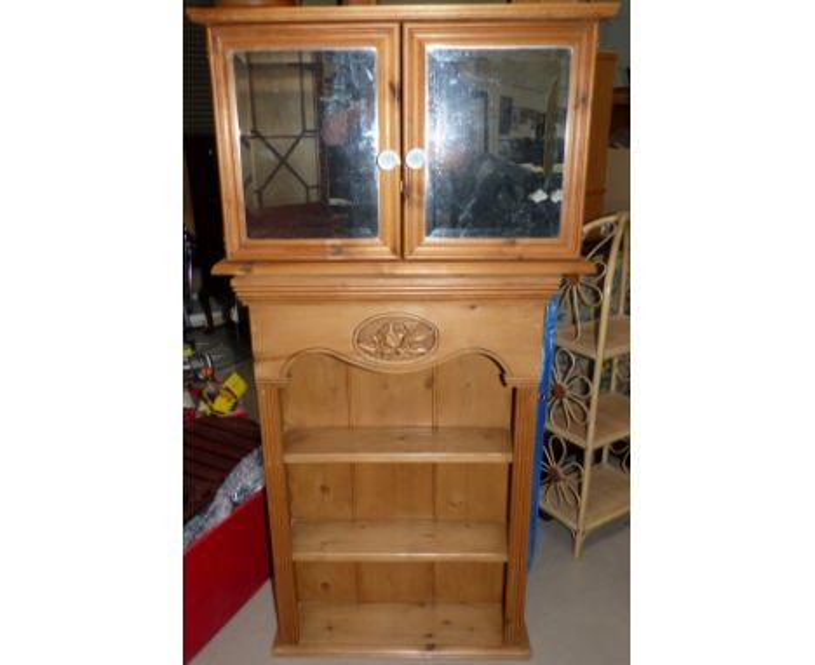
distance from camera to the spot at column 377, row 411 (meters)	2.11
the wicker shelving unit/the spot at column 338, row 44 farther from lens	wicker shelving unit
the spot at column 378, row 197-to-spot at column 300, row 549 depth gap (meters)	0.33
